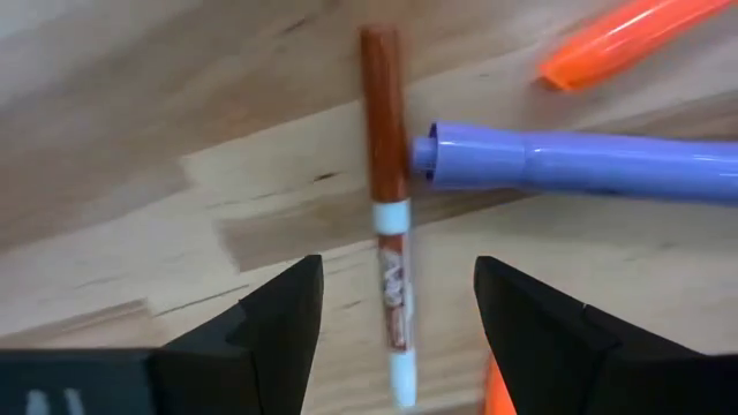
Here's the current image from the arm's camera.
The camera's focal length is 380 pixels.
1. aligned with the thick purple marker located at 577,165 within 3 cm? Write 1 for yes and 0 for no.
0
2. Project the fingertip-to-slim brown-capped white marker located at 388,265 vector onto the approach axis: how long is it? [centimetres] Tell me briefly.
1.2 cm in the pointing direction.
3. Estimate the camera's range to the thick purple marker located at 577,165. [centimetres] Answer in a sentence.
That's 10.0 cm.
